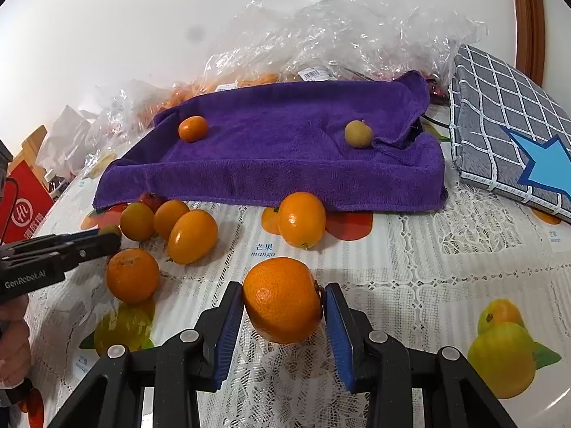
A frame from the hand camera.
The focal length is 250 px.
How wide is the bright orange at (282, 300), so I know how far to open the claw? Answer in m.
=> approximately 0.033m
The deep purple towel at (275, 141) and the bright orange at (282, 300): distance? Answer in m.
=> approximately 0.203m
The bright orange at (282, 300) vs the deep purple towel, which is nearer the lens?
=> the bright orange
